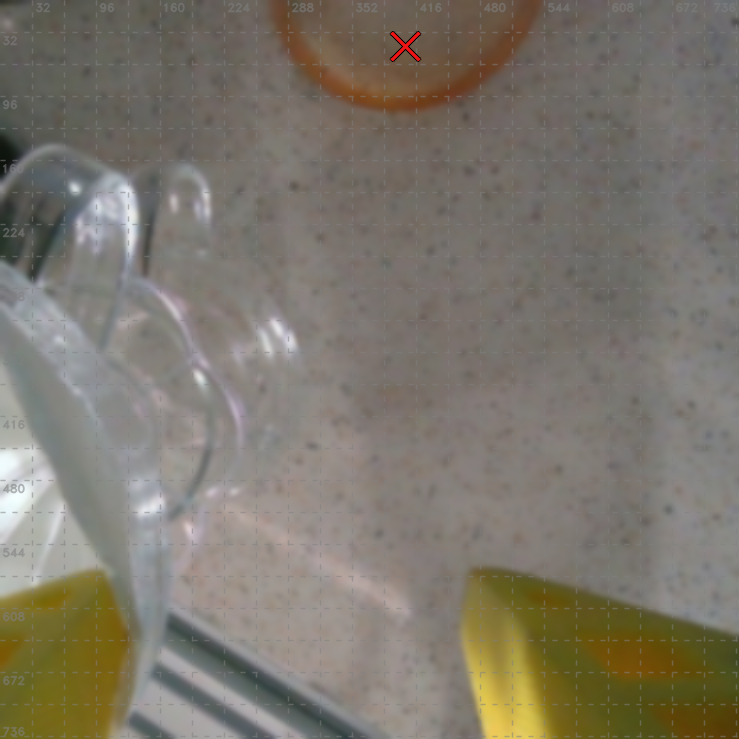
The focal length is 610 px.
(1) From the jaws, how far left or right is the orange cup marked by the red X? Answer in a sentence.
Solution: The TCP must translate sideways to align with the orange cup marked by the red X, by 0.046m to the right.
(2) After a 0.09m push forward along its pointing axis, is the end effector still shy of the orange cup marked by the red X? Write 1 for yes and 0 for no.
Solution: 1
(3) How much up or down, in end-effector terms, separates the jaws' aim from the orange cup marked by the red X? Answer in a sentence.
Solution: In the wrist camera image, the vertical offset of the orange cup marked by the red X from the gripper's pointing line is 0.084m up.
